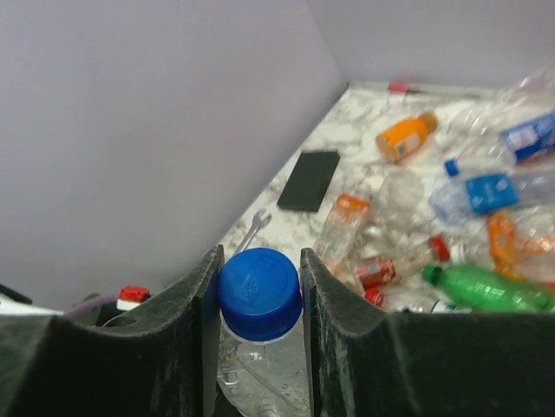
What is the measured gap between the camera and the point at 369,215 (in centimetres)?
61.5

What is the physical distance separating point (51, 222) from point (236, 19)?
560mm

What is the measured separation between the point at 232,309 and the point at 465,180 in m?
0.555

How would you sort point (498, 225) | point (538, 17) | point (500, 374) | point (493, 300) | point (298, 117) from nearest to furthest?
point (500, 374)
point (493, 300)
point (498, 225)
point (538, 17)
point (298, 117)

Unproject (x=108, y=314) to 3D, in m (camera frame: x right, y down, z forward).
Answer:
(-0.150, 0.091, 0.294)

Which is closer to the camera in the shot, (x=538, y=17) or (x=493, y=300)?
(x=493, y=300)

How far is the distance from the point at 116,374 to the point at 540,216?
54.8cm

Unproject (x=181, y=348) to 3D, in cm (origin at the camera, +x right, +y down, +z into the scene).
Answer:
(-2.2, 3.1, 7.6)

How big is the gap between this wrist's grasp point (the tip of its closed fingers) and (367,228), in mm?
473

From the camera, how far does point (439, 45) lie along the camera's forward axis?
2.218 ft

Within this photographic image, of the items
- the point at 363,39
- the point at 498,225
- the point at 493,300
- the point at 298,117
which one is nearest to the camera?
the point at 493,300

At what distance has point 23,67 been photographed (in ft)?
1.771

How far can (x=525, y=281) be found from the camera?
1.360ft

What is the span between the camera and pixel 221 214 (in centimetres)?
87.0

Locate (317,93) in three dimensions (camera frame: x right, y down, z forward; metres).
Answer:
(0.103, -0.323, 0.932)

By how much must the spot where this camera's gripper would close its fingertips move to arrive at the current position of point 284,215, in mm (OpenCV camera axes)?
(14, -8, 630)

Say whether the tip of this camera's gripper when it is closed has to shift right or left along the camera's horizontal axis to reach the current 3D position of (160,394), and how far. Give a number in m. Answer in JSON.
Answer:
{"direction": "left", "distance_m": 0.017}

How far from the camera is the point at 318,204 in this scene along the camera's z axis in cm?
73.5

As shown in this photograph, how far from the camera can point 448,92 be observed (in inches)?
28.96

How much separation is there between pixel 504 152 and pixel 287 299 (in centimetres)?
57.5

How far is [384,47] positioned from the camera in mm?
775

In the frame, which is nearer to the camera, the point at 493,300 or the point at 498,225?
the point at 493,300

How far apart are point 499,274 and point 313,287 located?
17.30 inches

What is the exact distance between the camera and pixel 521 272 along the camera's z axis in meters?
0.425

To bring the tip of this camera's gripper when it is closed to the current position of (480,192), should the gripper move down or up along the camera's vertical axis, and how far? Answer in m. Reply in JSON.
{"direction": "up", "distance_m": 0.048}

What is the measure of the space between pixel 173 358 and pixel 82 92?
671 mm

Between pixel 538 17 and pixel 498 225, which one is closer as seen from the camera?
pixel 498 225
